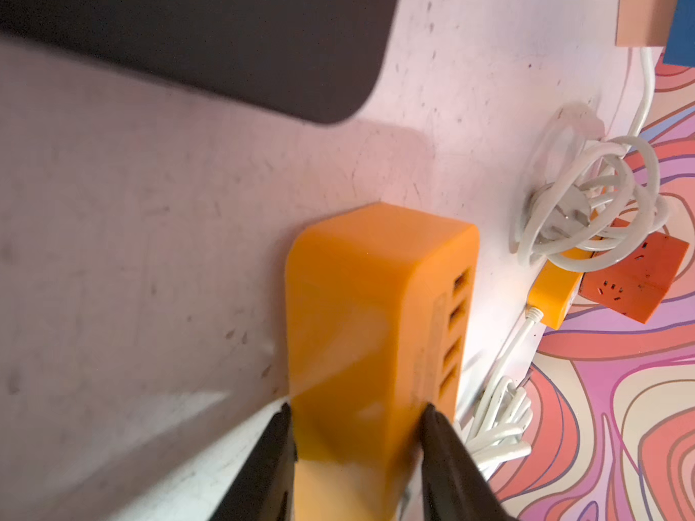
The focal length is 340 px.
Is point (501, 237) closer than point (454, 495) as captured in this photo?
No

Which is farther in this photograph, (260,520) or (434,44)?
(434,44)

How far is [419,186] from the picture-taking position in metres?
0.119

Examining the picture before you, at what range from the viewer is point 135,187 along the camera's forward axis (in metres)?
0.059

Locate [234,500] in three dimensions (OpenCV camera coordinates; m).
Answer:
(-0.021, 0.042, 0.067)

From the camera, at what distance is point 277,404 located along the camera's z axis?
0.111 meters

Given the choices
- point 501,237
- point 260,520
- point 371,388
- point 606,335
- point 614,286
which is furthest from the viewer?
point 606,335

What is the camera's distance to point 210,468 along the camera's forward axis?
0.100 meters

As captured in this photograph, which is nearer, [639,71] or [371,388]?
[371,388]

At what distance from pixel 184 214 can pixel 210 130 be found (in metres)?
0.016

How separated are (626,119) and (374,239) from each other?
439mm

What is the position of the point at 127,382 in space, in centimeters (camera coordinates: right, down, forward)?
(-4.5, 2.3, 7.2)

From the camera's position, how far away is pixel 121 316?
0.216 ft

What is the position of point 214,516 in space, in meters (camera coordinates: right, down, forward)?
(-0.024, 0.042, 0.064)

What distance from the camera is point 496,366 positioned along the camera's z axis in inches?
13.14

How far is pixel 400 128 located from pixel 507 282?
0.200 m

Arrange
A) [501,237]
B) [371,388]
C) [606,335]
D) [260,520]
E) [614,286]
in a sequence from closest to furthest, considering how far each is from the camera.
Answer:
1. [260,520]
2. [371,388]
3. [501,237]
4. [614,286]
5. [606,335]

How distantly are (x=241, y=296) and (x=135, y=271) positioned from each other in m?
0.025

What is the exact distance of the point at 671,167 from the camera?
43.8 centimetres

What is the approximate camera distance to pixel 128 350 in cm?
7.0

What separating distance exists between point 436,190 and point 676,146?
517 mm

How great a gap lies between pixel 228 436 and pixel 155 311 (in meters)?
0.048

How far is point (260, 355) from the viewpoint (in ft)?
0.318
